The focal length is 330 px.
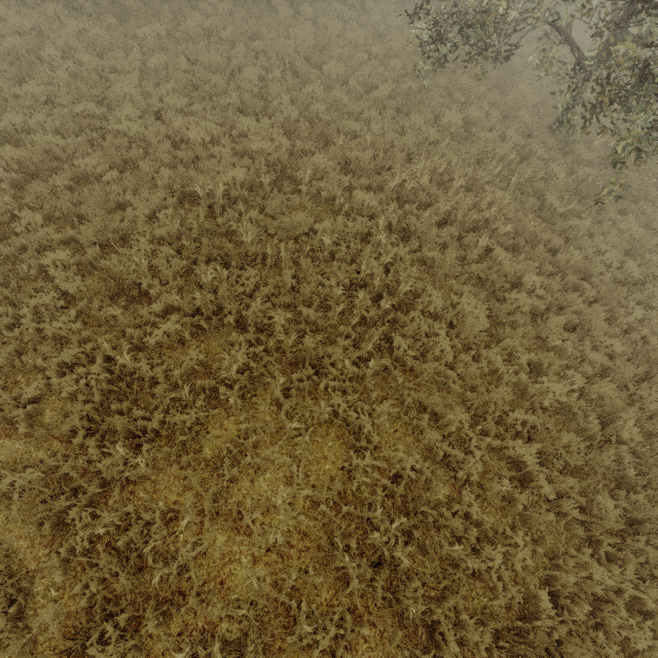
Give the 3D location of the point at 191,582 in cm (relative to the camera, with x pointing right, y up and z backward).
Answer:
(-177, -327, -424)

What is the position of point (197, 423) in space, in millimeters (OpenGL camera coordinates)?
(-2089, -1499, -5242)

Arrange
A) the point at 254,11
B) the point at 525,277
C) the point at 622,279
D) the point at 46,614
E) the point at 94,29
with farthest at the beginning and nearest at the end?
1. the point at 254,11
2. the point at 94,29
3. the point at 622,279
4. the point at 525,277
5. the point at 46,614

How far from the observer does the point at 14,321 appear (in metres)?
5.48

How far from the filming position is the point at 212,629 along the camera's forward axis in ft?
13.3

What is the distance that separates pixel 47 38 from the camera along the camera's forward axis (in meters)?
10.1

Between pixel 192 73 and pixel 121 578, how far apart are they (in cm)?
1168

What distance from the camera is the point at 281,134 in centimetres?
906

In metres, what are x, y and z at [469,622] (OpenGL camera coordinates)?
(1.78, -3.72, -4.17)

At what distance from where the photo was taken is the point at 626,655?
451 centimetres

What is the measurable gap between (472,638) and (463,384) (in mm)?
3524

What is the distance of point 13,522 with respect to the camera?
4312 millimetres

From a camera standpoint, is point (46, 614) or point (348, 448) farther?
point (348, 448)

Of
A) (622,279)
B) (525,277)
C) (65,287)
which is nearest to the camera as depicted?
(65,287)

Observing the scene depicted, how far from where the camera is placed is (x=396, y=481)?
5215mm

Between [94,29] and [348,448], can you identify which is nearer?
[348,448]

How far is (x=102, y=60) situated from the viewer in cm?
957

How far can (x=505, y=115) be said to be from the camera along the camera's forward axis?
11.5m

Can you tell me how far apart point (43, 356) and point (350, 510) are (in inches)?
204

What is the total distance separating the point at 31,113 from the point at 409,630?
42.7 ft

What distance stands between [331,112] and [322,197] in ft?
12.2

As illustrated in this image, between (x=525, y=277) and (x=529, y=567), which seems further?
(x=525, y=277)

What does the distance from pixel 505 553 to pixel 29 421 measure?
7234mm
